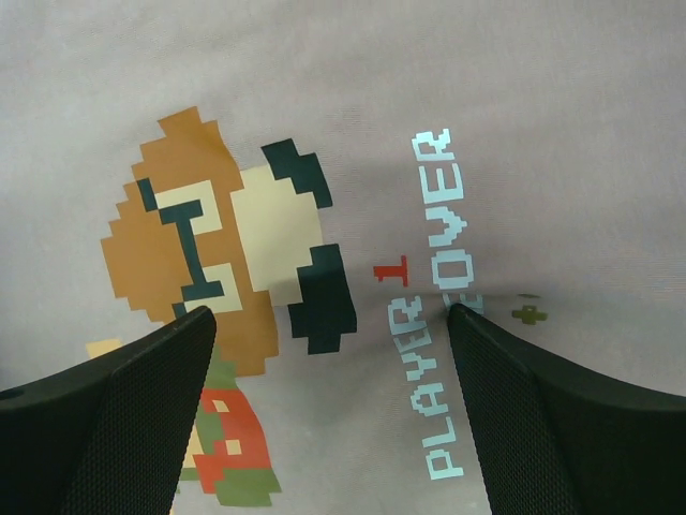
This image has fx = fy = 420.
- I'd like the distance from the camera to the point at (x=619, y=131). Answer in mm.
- 127 mm
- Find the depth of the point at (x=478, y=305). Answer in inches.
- 5.8 in
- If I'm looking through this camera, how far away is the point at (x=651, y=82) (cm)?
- 12.3 cm
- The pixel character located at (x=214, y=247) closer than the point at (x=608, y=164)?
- no
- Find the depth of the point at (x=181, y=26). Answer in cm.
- 16.2 cm
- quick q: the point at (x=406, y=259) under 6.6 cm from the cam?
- no
